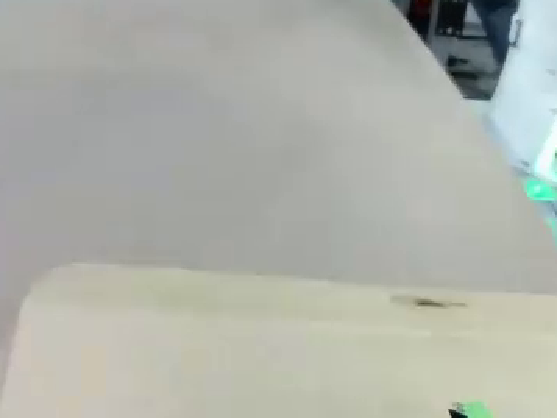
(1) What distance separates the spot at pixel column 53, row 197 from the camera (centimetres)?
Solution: 33.3
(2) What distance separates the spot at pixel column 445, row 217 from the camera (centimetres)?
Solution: 34.5
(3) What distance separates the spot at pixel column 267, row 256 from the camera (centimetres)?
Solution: 30.4
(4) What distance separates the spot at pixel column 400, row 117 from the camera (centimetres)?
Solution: 44.6
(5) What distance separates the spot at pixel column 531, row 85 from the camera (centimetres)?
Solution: 59.9
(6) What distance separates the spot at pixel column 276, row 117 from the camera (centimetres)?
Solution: 42.9
